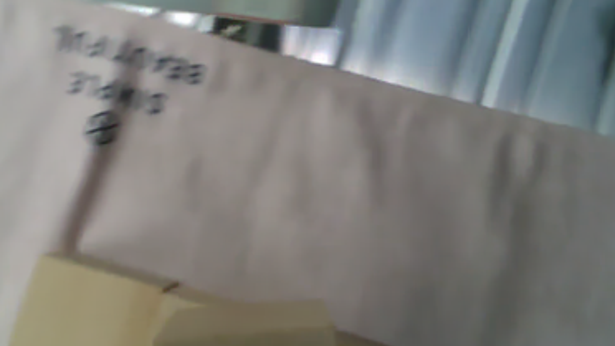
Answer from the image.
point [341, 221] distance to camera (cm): 39.8
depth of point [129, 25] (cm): 39.3
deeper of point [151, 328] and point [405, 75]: point [405, 75]
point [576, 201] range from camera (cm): 40.6
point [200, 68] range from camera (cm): 39.7
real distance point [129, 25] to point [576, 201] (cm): 25.5
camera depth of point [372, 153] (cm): 40.1
